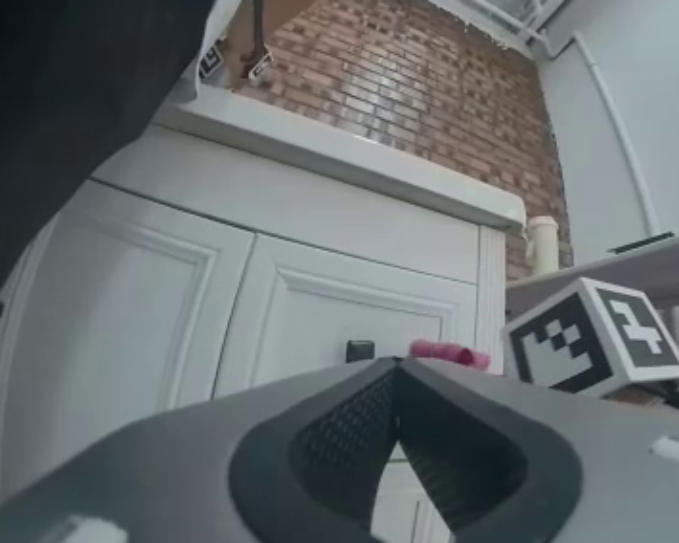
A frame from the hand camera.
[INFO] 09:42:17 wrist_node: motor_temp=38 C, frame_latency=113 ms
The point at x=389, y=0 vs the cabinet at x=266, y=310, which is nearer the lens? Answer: The cabinet at x=266, y=310
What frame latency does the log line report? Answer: The log line reports a frame latency of 113 ms.
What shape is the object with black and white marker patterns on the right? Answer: It is shaped like a cube.
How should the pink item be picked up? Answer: Close the gripper gently around its middle and lift it slowly, since it may be soft.
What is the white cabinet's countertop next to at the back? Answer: The countertop is next to a brick-patterned wall.
